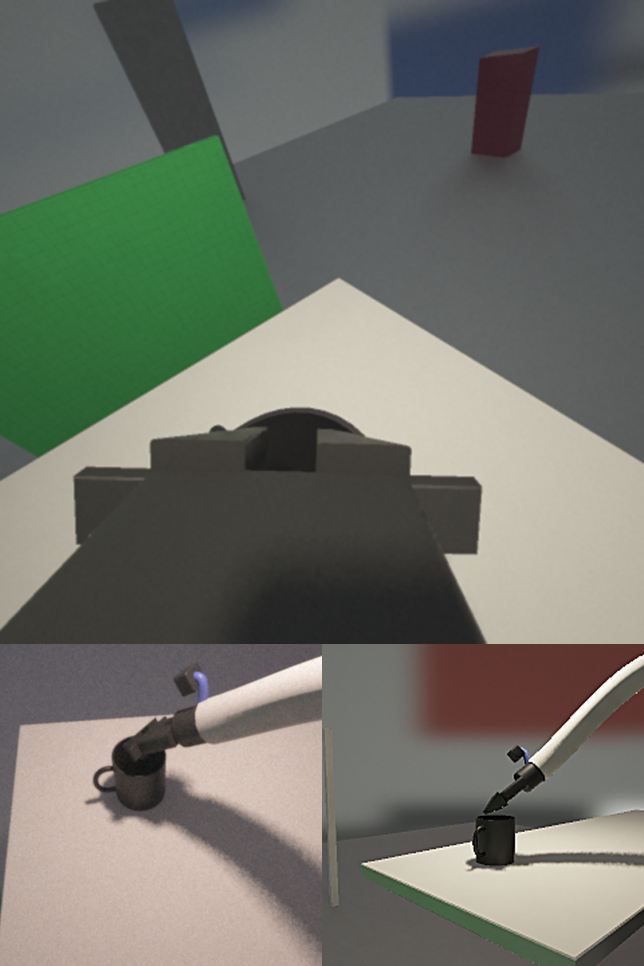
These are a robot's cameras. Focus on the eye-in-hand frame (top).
| the spot at pixel column 629, row 403 or the spot at pixel column 516, row 625 in front | the spot at pixel column 516, row 625 |
| the spot at pixel column 560, row 344 camera range | 126.0 centimetres |
| front-most of the spot at pixel column 383, row 424, the spot at pixel column 212, row 410 | the spot at pixel column 383, row 424 |
| depth reading for the spot at pixel column 439, row 247 | 190.4 centimetres |
